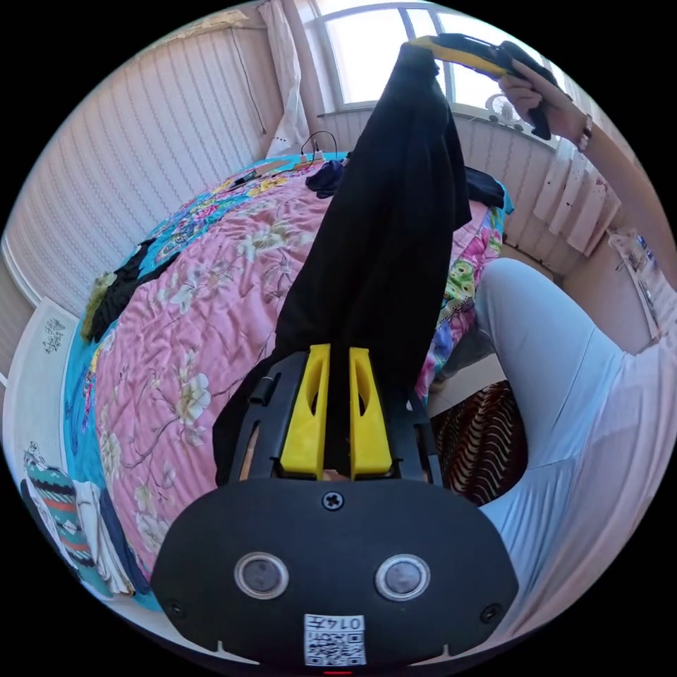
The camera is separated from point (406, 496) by 5 cm.
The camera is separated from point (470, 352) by 48 cm.
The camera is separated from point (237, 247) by 49 cm.
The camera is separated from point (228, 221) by 59 cm.
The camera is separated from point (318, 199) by 56 cm.
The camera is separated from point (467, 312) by 36 cm.
